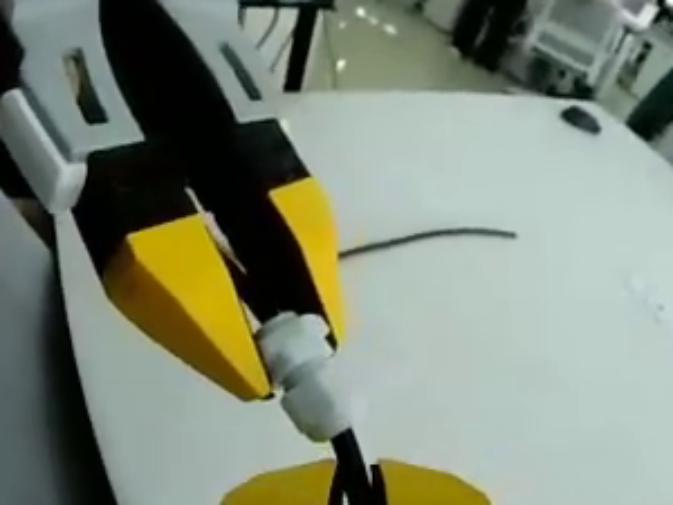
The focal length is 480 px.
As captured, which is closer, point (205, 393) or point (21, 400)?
point (21, 400)

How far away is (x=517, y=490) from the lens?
296 millimetres

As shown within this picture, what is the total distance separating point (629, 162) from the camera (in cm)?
83.3

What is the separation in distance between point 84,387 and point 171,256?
24.1 centimetres

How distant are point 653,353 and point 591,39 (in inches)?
104.48

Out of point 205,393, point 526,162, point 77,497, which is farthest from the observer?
point 526,162

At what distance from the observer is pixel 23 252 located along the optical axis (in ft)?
1.02

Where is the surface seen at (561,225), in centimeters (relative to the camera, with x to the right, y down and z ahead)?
(29.3, -3.3, 56.9)

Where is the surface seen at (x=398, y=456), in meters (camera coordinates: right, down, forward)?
(0.042, 0.139, 0.301)

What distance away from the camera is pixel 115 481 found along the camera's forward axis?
239mm

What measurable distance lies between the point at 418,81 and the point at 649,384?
9.098 ft

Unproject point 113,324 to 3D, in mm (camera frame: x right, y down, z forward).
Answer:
(-163, 54, 318)

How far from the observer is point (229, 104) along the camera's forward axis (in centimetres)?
12.3

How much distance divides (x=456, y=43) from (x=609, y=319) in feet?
11.60

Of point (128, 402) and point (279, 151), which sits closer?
point (279, 151)

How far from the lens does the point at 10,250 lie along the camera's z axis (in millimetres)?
292

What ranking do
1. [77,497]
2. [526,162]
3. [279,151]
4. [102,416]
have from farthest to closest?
[526,162] > [102,416] > [77,497] > [279,151]

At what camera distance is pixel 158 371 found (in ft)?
0.99

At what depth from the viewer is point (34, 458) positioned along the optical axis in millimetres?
226

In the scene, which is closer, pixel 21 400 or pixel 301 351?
pixel 301 351

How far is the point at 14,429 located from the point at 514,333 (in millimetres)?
403

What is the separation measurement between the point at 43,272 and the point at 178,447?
18.6 centimetres

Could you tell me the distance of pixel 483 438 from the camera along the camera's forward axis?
323 millimetres
